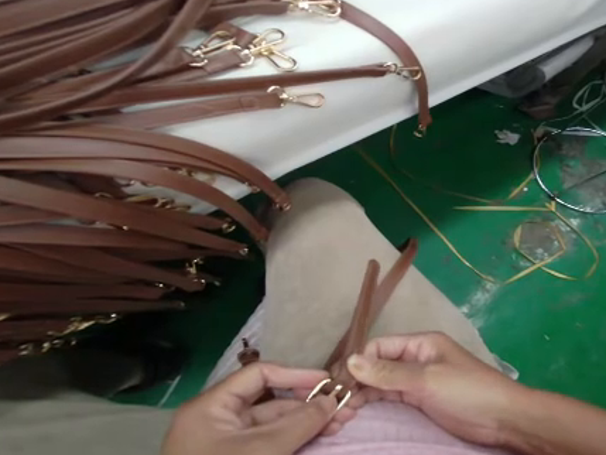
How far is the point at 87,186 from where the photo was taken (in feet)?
1.091

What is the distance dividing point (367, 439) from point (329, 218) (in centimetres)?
30.1

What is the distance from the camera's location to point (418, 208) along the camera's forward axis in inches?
41.59

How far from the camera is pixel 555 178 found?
1052 millimetres

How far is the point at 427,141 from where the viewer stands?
1.084 m

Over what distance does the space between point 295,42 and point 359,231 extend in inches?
10.93

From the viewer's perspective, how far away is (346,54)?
331 mm

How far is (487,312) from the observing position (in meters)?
1.007

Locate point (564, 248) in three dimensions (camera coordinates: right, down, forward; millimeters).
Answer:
(663, 84, 1021)

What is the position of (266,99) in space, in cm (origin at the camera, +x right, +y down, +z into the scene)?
(-2.5, -12.1, 32.7)

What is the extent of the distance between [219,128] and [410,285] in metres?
0.275

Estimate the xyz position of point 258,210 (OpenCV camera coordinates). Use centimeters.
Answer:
(-5.2, -3.2, 63.1)

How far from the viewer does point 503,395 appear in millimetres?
275

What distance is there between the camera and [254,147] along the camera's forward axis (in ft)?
1.267

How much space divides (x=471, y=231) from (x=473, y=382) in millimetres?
817

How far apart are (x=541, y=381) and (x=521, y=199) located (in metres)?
0.579

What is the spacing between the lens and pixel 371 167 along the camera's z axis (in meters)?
1.105
